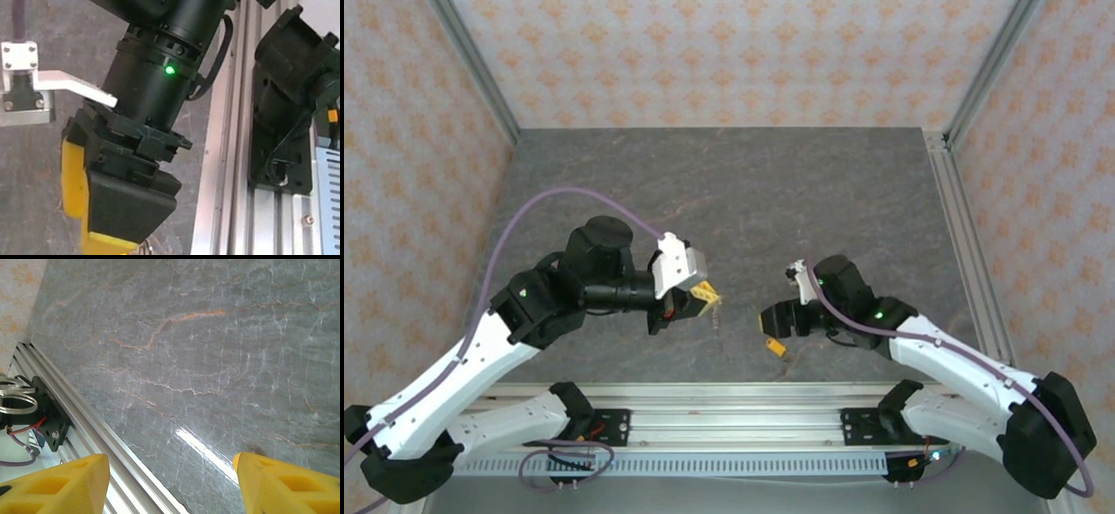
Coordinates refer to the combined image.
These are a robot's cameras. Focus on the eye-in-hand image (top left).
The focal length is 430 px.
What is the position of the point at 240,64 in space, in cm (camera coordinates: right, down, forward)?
(9.8, -8.8, 60.4)

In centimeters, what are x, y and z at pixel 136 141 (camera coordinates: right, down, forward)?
(-2.0, 0.9, 26.1)

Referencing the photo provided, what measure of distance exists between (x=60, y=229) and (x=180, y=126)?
7.39 inches

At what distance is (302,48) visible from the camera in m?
0.424

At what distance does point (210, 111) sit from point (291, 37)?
0.149m

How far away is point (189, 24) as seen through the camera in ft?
0.856

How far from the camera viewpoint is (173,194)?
274mm

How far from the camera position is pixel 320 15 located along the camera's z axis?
411 mm

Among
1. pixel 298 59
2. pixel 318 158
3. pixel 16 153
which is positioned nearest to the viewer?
pixel 298 59

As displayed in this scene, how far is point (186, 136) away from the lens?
1.689 feet

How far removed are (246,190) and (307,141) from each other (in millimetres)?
102

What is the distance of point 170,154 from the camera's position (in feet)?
0.893

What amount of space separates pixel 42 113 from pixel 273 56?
26.9cm

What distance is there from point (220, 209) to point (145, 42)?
0.253 metres

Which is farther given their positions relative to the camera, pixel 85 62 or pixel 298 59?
pixel 85 62

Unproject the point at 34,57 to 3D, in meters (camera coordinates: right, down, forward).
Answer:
(-0.079, -0.041, 0.245)

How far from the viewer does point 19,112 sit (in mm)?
252

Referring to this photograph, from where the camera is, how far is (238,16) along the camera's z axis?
2.194 feet

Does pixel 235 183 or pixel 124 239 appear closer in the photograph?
pixel 124 239

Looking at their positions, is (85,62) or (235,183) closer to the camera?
(235,183)

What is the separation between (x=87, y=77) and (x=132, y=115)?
30.0 centimetres

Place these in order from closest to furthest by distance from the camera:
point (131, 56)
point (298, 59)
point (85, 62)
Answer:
point (131, 56)
point (298, 59)
point (85, 62)

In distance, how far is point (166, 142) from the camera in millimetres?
265
